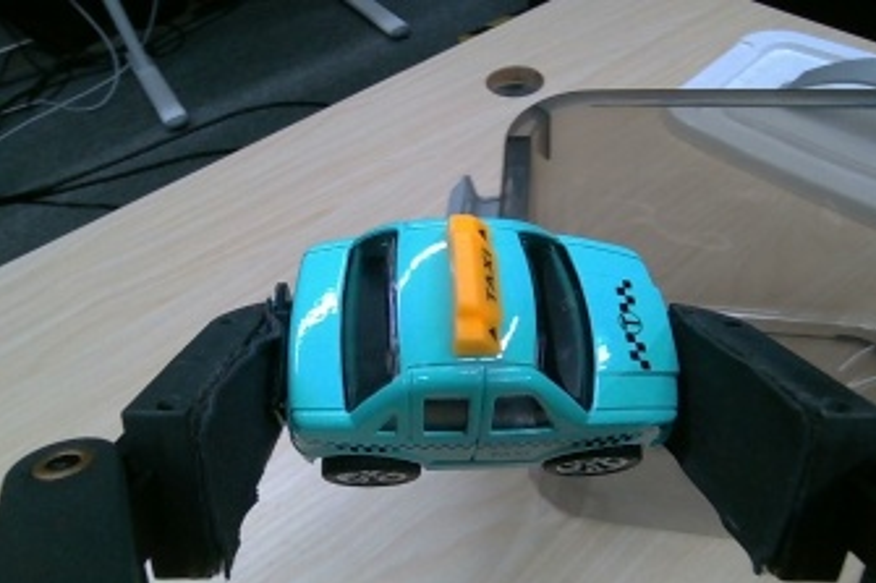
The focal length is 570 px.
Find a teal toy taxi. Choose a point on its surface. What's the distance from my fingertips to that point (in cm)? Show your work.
Where the fingertips would meet: pixel (477, 346), depth ~ 11.2 cm
Teal toy taxi: pixel (482, 356), depth ~ 7.9 cm
Ahead = object depth - fingertip depth = 7.9 - 11.2 = -3.3 cm
Right of the fingertips ~ -0.3 cm
Down from the fingertips ~ -0.1 cm
Distance = sqrt(ahead**2 + right**2 + down**2) = sqrt((-3.3)**2 + (-0.3)**2 + (-0.1)**2) = 3.3 cm
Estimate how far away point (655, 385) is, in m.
0.087
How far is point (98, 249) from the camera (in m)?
0.408
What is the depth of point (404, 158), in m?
0.437
